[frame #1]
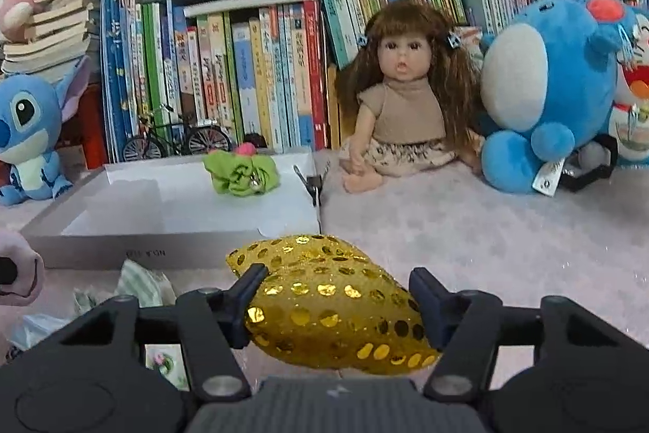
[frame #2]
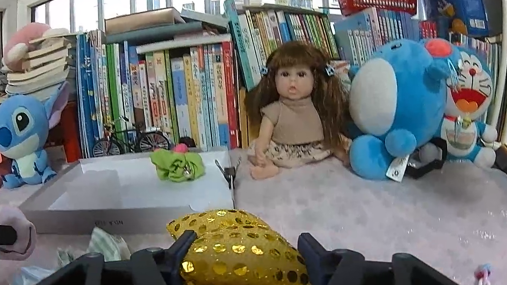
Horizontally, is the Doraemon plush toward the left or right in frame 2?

right

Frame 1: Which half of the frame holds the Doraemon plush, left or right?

right

